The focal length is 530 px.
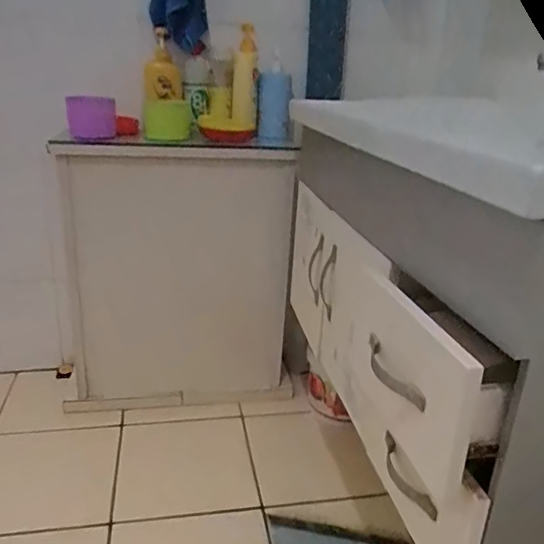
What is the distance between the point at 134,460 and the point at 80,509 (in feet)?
0.804

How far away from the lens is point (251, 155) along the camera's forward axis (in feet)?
4.201

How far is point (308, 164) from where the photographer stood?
120.6cm

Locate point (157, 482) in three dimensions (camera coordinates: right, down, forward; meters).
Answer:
(-0.278, 0.513, 1.290)

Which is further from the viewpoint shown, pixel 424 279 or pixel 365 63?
pixel 365 63

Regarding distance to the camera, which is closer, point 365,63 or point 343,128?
point 343,128

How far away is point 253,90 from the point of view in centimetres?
135.2

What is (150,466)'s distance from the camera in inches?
51.86

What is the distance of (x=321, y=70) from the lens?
4.527ft

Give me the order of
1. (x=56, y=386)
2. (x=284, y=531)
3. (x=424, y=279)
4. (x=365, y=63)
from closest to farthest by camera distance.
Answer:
(x=424, y=279) → (x=284, y=531) → (x=365, y=63) → (x=56, y=386)

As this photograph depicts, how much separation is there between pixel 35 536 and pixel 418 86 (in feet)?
4.623

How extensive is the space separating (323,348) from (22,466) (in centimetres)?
77.7

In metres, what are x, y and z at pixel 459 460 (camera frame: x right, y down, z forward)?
(0.168, 0.169, 0.473)

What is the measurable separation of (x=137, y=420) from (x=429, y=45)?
4.141ft

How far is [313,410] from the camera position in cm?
139.3

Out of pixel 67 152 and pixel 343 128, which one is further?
pixel 67 152

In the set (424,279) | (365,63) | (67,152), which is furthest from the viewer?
(365,63)

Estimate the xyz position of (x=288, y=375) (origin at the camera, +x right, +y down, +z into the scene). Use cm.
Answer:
(4.8, 29.3, 150.5)

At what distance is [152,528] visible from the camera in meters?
1.102

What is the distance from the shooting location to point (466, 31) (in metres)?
1.274

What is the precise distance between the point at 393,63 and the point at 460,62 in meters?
0.184

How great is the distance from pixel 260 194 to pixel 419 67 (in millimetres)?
549

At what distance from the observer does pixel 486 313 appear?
31.05 inches
